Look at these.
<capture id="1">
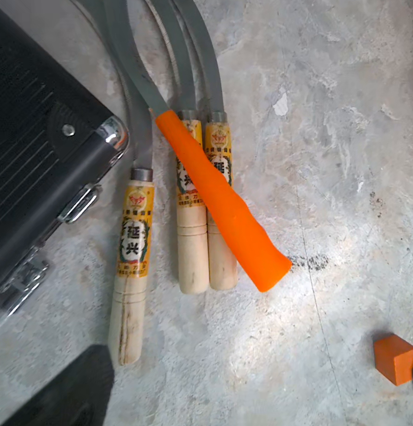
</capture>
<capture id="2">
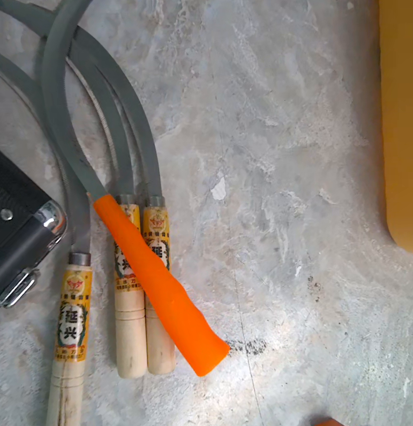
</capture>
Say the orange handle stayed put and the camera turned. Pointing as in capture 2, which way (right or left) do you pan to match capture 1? Left
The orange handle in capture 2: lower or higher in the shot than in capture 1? Lower
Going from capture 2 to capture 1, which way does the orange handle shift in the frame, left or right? Right
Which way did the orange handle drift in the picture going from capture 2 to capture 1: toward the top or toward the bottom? Toward the top
